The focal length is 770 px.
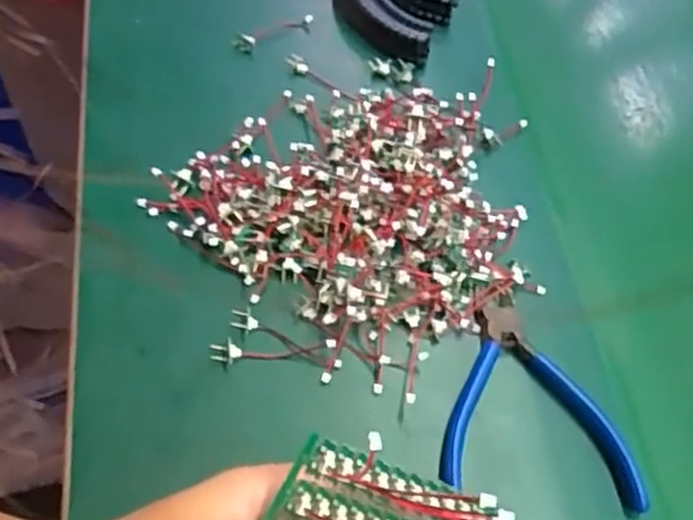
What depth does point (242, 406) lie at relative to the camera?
0.397 meters

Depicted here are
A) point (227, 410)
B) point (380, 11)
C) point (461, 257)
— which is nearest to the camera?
point (227, 410)

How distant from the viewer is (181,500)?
0.268 metres

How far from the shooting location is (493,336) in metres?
0.433

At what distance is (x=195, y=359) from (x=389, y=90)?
0.245m

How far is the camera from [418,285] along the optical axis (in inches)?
17.56

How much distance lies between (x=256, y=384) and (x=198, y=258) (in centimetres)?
8.9

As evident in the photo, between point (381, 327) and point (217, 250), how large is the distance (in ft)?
0.342

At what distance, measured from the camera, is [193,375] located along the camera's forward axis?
40.1 centimetres

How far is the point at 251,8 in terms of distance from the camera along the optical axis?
599 millimetres

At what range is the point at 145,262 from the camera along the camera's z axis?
44.5 cm

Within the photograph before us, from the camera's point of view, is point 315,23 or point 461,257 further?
point 315,23

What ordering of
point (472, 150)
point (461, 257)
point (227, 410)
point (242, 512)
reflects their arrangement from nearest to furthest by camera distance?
point (242, 512), point (227, 410), point (461, 257), point (472, 150)

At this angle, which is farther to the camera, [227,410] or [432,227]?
[432,227]

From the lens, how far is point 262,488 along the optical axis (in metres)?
0.275

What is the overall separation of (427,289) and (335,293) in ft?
0.182

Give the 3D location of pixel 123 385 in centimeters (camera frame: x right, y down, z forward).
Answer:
(-11.7, 6.5, 39.2)

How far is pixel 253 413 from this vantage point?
0.395m

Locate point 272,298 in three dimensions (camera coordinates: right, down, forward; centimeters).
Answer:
(-4.3, 2.3, 43.9)

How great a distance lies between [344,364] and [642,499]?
170 mm

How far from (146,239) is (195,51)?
19.2cm

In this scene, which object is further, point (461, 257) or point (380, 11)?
point (380, 11)

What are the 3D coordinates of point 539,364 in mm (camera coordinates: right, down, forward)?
(107, 59, 427)
